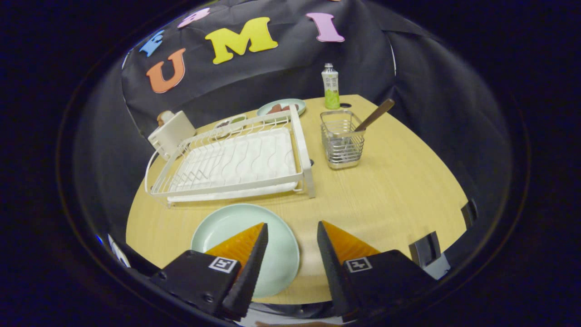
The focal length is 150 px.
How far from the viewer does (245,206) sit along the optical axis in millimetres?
229

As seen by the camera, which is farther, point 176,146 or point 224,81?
point 224,81

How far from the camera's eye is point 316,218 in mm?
221

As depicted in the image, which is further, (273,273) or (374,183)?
(374,183)

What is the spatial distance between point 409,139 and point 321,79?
58.8 centimetres

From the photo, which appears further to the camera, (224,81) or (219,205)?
(224,81)

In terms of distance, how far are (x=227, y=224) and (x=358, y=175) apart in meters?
0.272

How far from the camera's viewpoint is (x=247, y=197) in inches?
10.75

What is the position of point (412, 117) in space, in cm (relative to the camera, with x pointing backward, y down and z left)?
(-63.8, -36.4, -74.5)

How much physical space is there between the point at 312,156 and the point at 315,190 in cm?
10.9

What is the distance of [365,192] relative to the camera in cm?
24.1

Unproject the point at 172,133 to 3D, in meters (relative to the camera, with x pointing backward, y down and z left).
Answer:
(-0.410, -0.157, 0.488)

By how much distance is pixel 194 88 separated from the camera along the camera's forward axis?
0.545 metres

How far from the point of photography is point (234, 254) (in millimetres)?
78

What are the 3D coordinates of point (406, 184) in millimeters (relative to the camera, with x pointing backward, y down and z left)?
(-229, 39, -226)

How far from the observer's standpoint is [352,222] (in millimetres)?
202

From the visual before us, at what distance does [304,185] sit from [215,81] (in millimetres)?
771

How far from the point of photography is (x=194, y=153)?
439 mm

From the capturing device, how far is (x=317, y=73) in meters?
0.617

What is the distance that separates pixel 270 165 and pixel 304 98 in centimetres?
60.3

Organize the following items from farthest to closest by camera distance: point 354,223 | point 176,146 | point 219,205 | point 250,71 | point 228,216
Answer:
point 250,71 > point 176,146 > point 219,205 > point 228,216 > point 354,223

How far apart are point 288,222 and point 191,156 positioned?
44.1 centimetres

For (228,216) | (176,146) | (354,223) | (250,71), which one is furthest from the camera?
(250,71)
